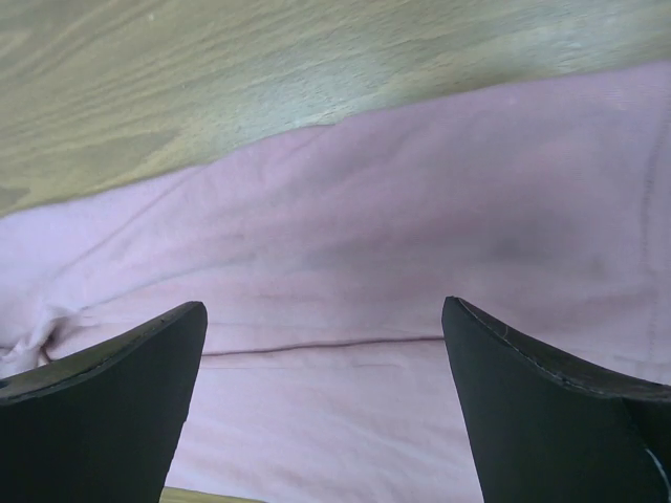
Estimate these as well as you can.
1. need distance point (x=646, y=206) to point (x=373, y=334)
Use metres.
0.128 metres
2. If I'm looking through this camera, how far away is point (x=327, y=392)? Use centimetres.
23.6 centimetres
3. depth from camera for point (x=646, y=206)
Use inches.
6.1 inches
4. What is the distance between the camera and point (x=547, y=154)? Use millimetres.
159 millimetres
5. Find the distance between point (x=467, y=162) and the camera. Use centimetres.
17.0 centimetres
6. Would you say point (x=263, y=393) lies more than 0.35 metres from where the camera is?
no
